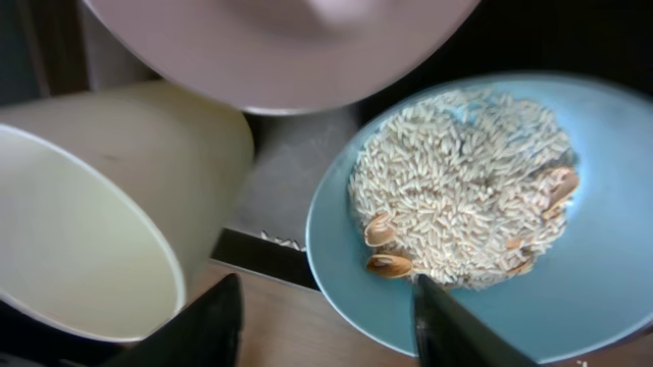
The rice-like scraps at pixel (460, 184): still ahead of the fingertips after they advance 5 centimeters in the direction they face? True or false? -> true
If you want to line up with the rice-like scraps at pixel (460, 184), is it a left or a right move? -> right
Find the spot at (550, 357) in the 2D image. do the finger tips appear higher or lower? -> higher
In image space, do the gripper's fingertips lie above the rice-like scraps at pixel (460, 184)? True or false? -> false
